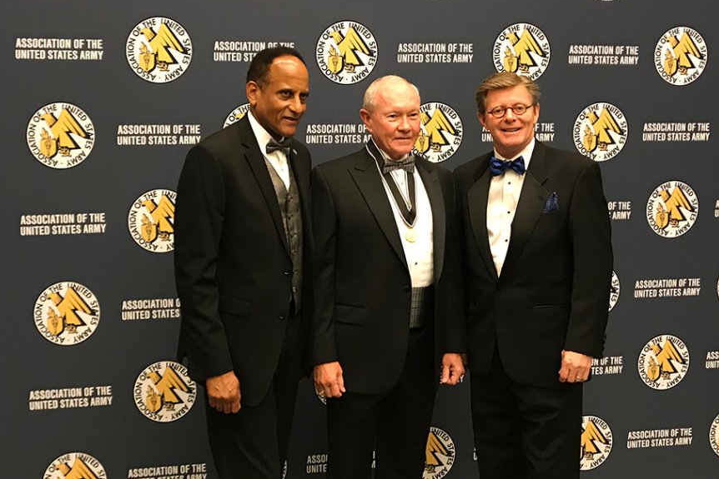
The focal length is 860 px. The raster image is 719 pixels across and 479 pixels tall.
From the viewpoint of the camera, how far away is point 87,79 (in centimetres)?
315

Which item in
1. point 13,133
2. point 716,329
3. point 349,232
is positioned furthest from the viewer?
point 716,329

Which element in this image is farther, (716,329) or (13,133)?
(716,329)

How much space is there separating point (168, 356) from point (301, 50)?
1.28 m

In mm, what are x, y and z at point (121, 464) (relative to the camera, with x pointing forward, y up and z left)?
(3334, -875, 924)

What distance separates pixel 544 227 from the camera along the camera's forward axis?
266 cm

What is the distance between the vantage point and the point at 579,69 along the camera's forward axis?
11.5 ft

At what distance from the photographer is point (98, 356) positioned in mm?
3272

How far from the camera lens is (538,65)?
11.4 ft

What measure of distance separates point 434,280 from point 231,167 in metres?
0.72

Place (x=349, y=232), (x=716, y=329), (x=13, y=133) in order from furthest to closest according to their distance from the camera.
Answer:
(x=716, y=329) > (x=13, y=133) > (x=349, y=232)

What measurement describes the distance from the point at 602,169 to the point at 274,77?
1633mm

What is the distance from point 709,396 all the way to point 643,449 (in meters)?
0.38

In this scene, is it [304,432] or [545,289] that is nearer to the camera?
[545,289]

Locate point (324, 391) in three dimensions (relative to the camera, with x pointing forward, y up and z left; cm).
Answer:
(267, -48, 11)

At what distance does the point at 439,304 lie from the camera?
2.72 m

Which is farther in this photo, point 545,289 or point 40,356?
point 40,356

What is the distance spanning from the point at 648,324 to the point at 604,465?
646 mm

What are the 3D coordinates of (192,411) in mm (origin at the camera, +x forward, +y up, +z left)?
(3372, -678, 657)

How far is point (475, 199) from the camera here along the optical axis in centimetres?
279

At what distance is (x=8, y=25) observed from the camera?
3.07 metres

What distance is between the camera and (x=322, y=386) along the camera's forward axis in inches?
105

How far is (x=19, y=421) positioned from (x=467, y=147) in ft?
6.62
